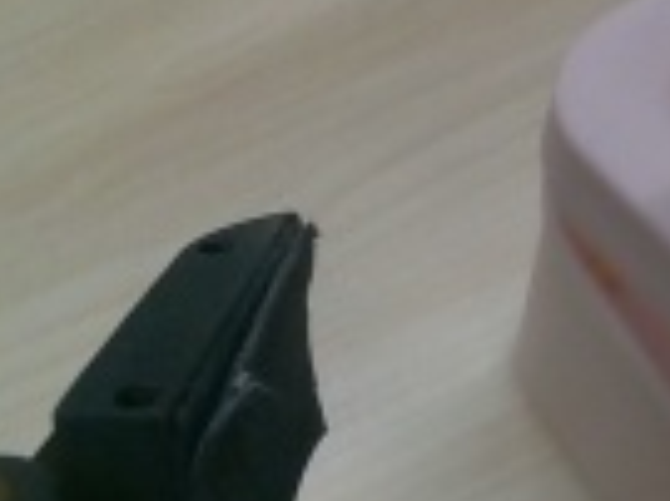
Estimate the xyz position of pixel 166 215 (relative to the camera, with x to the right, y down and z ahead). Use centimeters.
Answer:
(-4.9, -1.1, 33.4)

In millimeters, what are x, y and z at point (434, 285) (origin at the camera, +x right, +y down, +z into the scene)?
(30, 10, 321)

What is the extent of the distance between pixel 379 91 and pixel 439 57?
0.023 meters

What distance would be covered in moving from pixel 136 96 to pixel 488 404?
0.145m

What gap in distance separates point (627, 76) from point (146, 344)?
0.118 m

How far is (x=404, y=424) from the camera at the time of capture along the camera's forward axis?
308 mm

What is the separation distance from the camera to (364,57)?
0.348 metres

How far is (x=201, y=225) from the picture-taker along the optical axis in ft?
1.088

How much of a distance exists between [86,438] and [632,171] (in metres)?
0.116

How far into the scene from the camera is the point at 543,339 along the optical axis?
0.268 meters

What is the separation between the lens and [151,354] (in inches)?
3.18

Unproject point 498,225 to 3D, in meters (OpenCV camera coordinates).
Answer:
(0.051, -0.008, 0.326)

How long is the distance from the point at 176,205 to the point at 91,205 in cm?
2.5

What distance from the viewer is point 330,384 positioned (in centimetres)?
31.3

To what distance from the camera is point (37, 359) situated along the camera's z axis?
0.322 metres

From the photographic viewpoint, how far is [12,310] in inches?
12.87

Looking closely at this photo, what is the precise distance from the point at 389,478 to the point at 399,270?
2.41 inches

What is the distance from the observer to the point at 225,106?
345 millimetres
